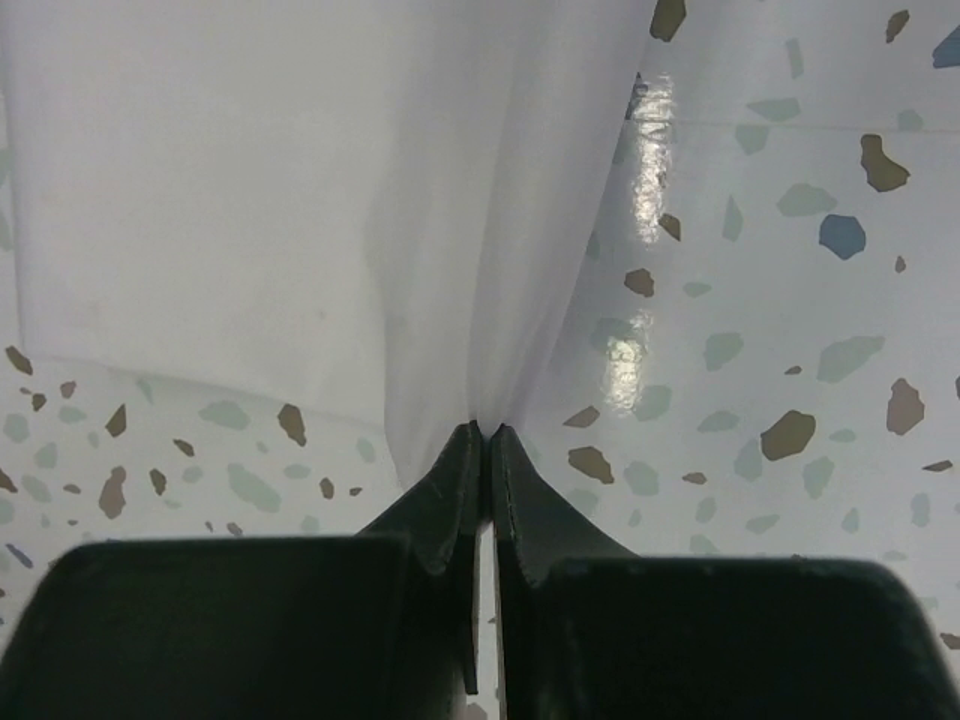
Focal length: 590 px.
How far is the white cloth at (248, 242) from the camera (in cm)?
22.0
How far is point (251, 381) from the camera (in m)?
0.23
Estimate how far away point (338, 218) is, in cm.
20.1
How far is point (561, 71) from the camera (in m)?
0.18
